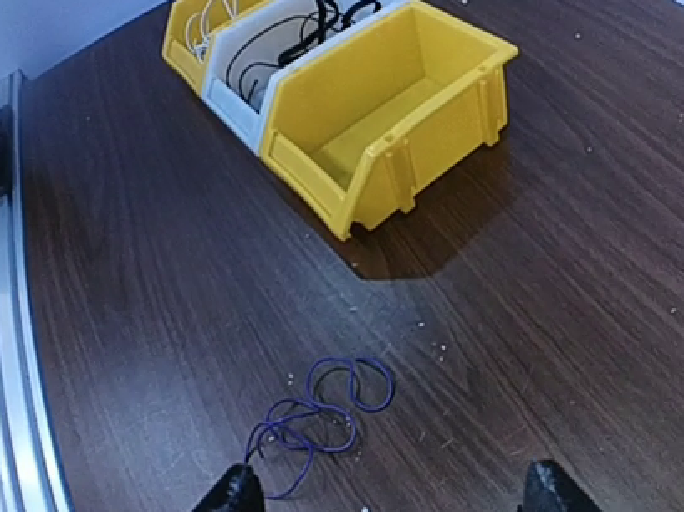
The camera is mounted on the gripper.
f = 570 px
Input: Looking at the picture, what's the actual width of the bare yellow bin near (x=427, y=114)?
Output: 5.1 inches.
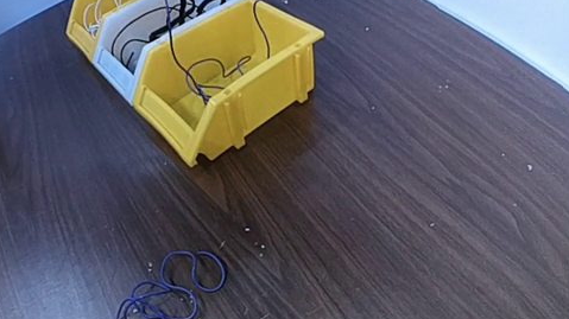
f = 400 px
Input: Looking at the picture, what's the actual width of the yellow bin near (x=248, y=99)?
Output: 7.3 inches.
